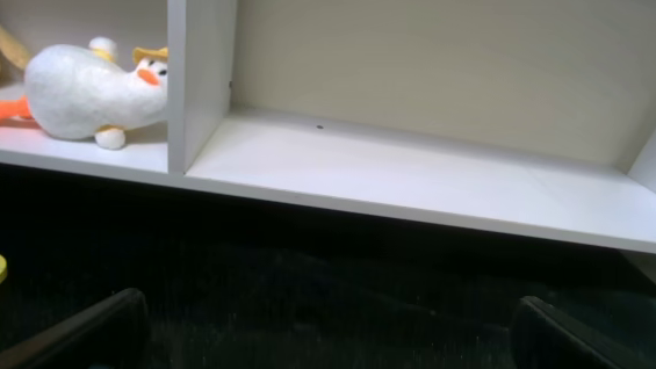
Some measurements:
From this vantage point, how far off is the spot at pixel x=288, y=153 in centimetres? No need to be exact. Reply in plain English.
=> Roughly 38 cm from the viewpoint.
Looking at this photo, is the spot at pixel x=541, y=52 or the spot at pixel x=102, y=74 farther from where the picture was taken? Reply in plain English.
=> Looks like the spot at pixel x=541, y=52.
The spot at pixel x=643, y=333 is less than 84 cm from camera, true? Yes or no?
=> yes
